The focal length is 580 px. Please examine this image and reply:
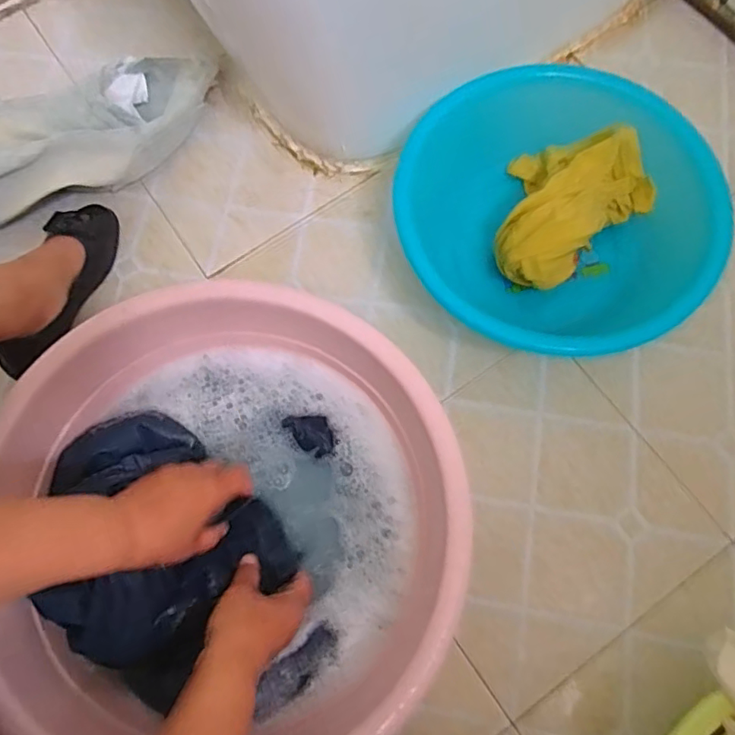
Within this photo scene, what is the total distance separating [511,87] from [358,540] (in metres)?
0.54

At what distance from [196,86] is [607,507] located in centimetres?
72.8

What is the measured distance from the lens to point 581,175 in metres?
0.68

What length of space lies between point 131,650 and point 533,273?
0.54 meters

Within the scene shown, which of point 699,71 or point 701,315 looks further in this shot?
point 699,71

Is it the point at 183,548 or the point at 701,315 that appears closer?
the point at 183,548

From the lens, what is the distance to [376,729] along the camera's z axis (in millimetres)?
421

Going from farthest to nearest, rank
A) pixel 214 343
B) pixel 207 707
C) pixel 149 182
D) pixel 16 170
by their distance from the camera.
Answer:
1. pixel 149 182
2. pixel 16 170
3. pixel 214 343
4. pixel 207 707

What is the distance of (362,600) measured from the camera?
1.693 feet

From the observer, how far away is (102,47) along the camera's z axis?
0.84m

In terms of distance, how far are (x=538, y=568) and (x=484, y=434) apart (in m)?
0.15

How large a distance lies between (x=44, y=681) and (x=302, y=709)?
8.65 inches

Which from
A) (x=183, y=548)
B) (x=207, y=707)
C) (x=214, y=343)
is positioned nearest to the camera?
(x=207, y=707)

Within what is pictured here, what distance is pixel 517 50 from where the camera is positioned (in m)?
0.76

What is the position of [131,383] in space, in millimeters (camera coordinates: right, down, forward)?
(-238, 16, 575)

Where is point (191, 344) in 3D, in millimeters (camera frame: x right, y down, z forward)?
(-179, -23, 584)

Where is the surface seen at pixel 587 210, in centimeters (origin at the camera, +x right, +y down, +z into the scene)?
(24.6, -17.6, 65.3)

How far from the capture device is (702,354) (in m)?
0.69

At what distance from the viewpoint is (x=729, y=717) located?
47.9 centimetres

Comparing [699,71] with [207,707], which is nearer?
[207,707]

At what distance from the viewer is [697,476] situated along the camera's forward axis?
0.64m

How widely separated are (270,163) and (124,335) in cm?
37.7

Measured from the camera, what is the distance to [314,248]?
2.465 feet
